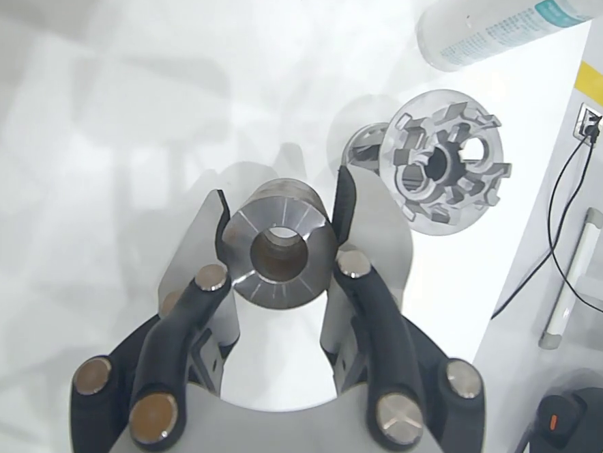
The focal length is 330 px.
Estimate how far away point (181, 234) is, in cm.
16.2
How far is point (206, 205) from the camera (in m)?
0.112
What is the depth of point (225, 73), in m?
0.159
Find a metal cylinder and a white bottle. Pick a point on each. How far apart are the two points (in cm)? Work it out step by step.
Metal cylinder: at (280, 263), depth ≈ 10.4 cm
White bottle: at (507, 17), depth ≈ 12.6 cm
Offset in the image plane ≈ 13.1 cm
Depth offset = 12.6 - 10.4 = 2.2 cm
Straight-line distance = √(offset in the image plane² + depth offset²) = √(13.1² + 2.2²) = 13.3 cm
